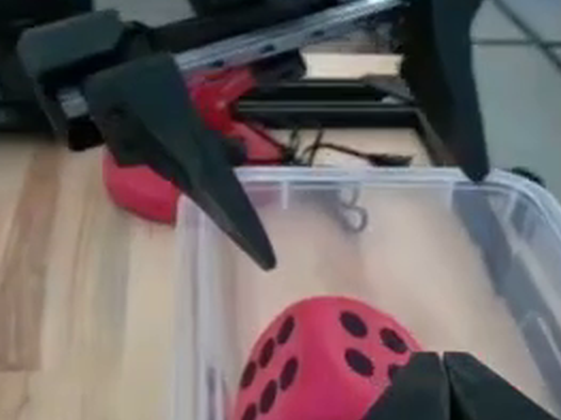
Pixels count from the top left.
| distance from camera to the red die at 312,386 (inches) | 12.3 |
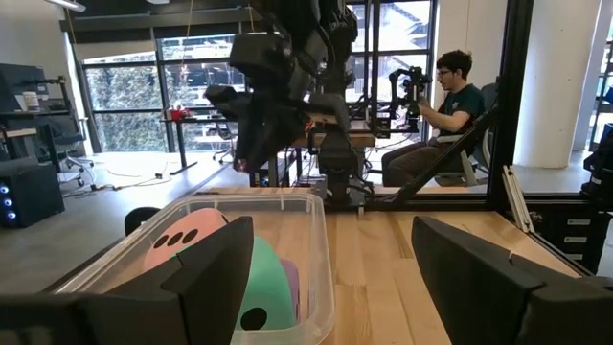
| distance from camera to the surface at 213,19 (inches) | 162.3 |
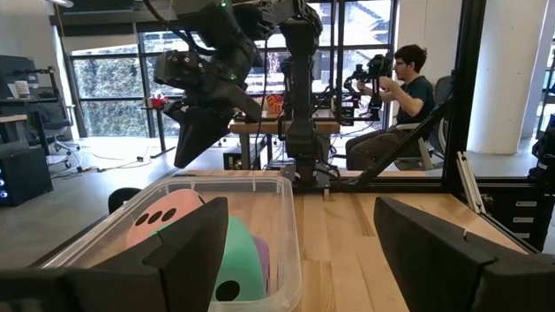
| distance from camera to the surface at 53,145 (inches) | 157.4 |
